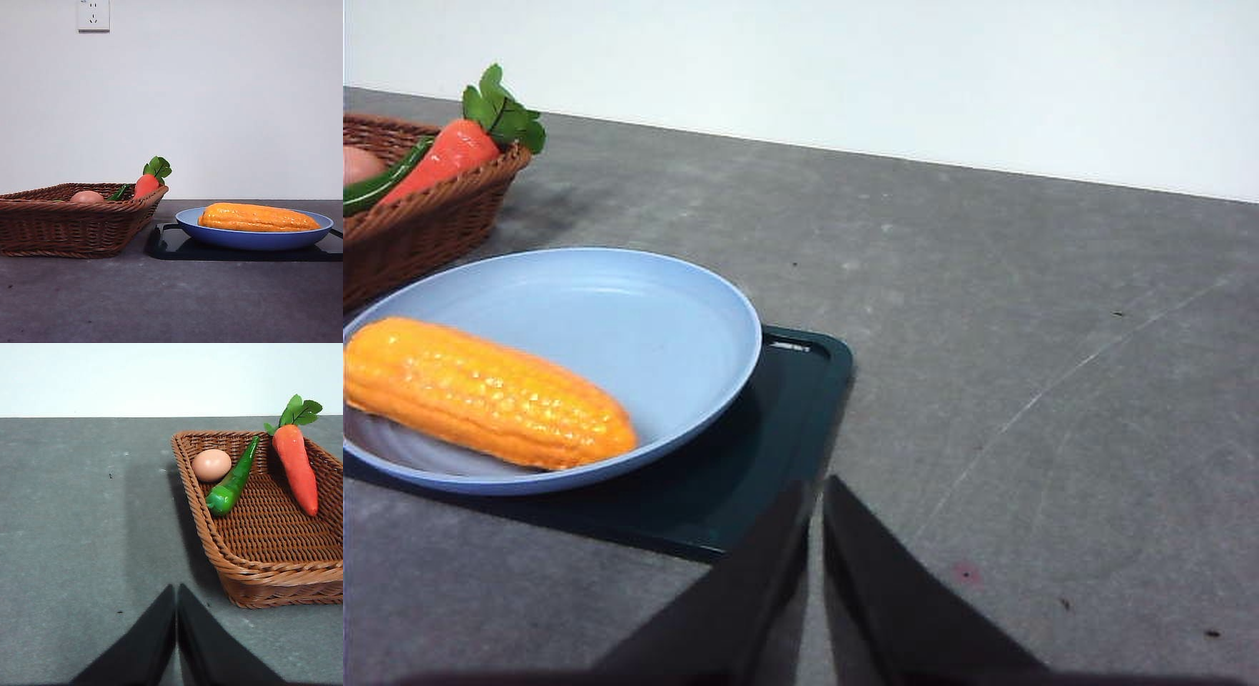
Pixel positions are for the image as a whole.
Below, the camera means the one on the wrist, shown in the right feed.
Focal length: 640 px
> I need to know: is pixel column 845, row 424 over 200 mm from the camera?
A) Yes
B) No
A)
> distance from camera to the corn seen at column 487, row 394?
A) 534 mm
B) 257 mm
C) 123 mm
B)
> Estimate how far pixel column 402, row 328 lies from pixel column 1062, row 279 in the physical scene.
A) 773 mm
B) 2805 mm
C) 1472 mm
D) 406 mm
D)
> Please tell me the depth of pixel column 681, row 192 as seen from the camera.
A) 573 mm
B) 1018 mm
A)
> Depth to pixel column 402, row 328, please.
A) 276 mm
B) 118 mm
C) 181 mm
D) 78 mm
A)
